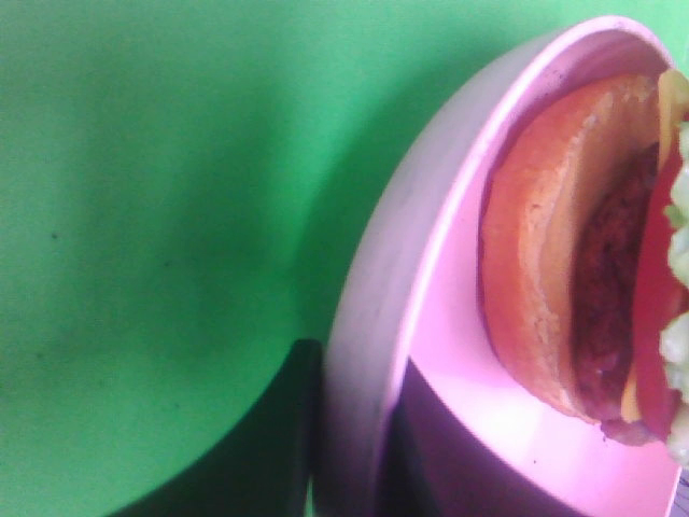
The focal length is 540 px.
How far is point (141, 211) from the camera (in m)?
0.121
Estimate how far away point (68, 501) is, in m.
0.124
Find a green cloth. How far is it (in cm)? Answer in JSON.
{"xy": [201, 153], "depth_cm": 12.6}
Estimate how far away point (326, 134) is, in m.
0.143
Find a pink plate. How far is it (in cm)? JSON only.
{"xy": [410, 304], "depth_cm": 8.9}
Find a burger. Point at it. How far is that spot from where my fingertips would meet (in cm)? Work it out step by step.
Where the fingertips would meet: pixel (345, 379), depth: about 12.0 cm
Burger: pixel (585, 223), depth: about 14.3 cm
Ahead = object depth - fingertip depth = 14.3 - 12.0 = 2.3 cm
Right of the fingertips: about 6.3 cm
Down from the fingertips: about -3.5 cm
Straight-line distance = sqrt(ahead^2 + right^2 + down^2) = sqrt(2.3^2 + 6.3^2 + (-3.5)^2) = 7.6 cm
